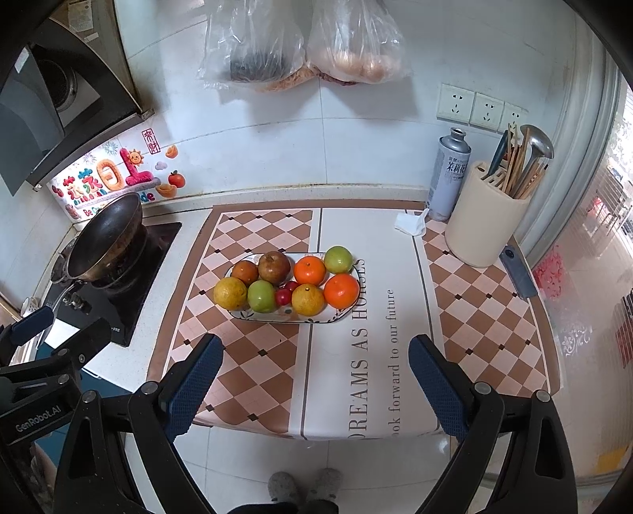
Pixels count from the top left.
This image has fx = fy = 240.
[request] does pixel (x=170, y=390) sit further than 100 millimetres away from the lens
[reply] Nope
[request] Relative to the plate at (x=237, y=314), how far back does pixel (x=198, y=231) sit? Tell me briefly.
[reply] The depth gap between the plate at (x=237, y=314) and the farther pixel (x=198, y=231) is 191 millimetres.
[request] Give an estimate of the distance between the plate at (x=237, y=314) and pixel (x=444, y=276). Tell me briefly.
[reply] The distance from the plate at (x=237, y=314) to pixel (x=444, y=276) is 436 millimetres.
